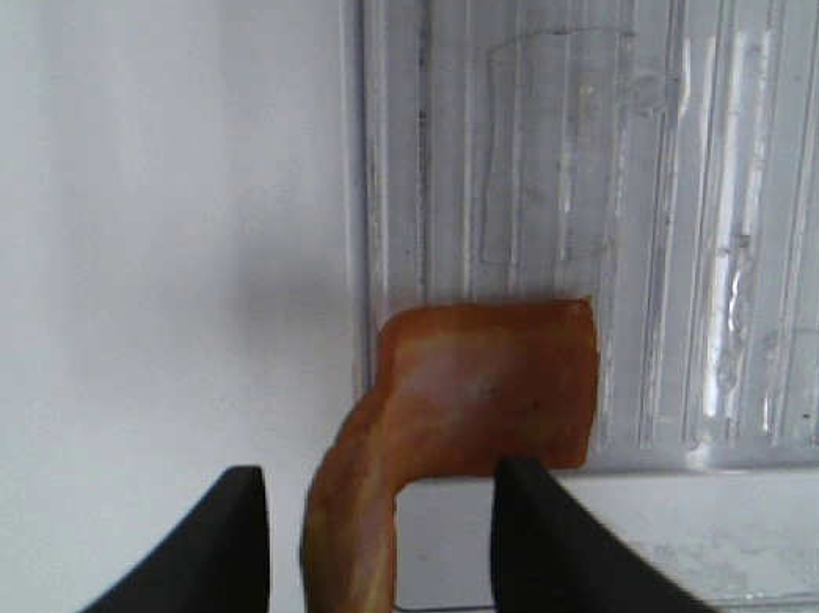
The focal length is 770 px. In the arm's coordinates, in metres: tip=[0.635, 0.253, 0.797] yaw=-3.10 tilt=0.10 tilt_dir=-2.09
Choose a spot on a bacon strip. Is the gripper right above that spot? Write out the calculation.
Bacon strip: at (455, 411)
Spot straight below the gripper: (373, 517)
Offset right in the image ≈ 0.025 m
Offset up in the image ≈ -0.009 m (measured parallel to the ground, though from here the point appears above the landing spot)
Image right, in the arm's axes = (cos(yaw), sin(yaw)) = (cos(-3.10), sin(-3.10)) = (-0.999, -0.042)
Image up, in the arm's axes = (-sin(yaw), cos(yaw)) = (0.042, -0.999)
Move = offset right · image right + offset up · image up = 0.025 · (-0.999, -0.042) + (-0.009) · (0.042, -0.999) = (-0.025, 0.008) m
New position = tip + move = (0.635, 0.253) + (-0.025, 0.008) = (0.610, 0.261) m
Length of the move = √((-0.025)² + 0.008²) = 0.026 m
Lined up (within 0.02 m)? 0.026 ≥ 0.02, so no
